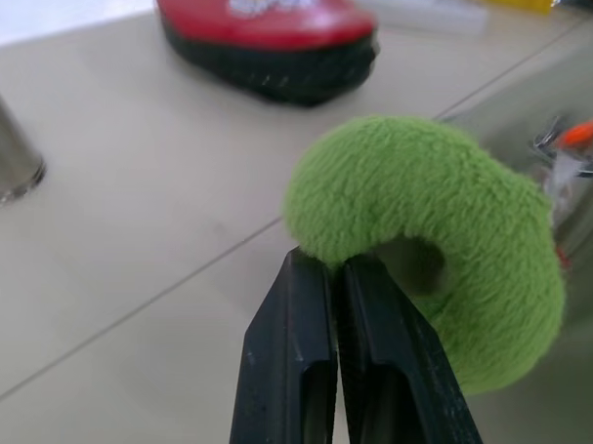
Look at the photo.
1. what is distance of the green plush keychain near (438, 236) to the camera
80 mm
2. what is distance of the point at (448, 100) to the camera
392 mm
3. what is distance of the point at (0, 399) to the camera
179 mm
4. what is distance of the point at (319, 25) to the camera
330 mm
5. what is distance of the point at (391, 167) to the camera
78 mm
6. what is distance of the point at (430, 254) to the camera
86 mm
